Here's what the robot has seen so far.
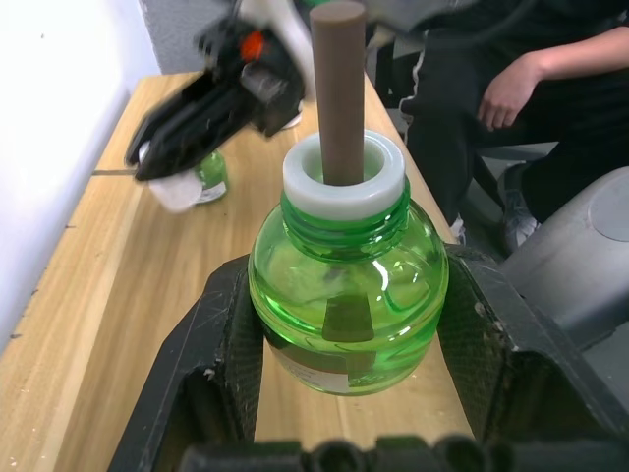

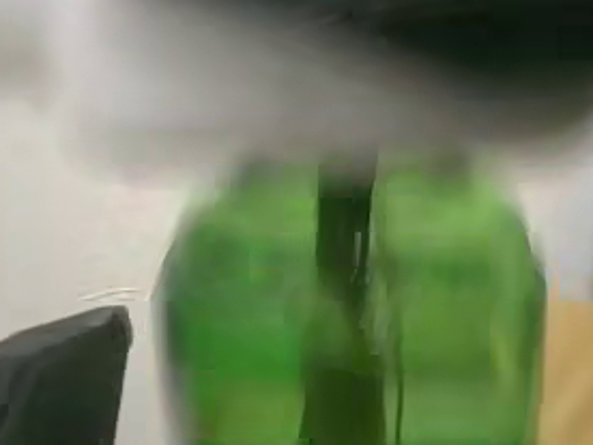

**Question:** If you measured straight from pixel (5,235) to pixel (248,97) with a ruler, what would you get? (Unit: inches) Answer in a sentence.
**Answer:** It's about 6.0 inches.

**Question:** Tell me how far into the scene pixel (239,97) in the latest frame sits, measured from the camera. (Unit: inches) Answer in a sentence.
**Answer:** It's about 2.8 inches away.

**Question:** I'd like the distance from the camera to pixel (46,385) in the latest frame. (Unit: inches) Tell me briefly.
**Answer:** Roughly 3.1 inches.

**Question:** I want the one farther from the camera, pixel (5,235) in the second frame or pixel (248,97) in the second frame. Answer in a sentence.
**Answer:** Pixel (5,235) in the second frame is deeper.

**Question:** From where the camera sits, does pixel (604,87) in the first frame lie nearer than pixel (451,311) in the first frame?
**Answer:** no

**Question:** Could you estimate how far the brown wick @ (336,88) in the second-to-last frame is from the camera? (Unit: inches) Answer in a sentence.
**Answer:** It's roughly 2.3 inches from the lens.

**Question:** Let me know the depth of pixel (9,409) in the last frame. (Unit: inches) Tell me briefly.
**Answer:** Somewhere near 2.9 inches.

